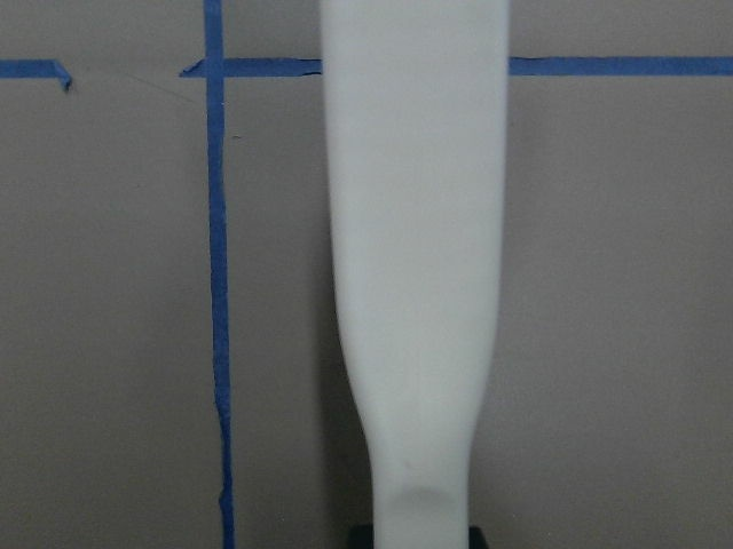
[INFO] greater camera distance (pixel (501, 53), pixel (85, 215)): pixel (85, 215)
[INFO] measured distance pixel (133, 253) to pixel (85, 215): 3.5 centimeters
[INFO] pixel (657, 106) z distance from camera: 29.2 centimeters
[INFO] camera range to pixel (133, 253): 31.0 centimeters
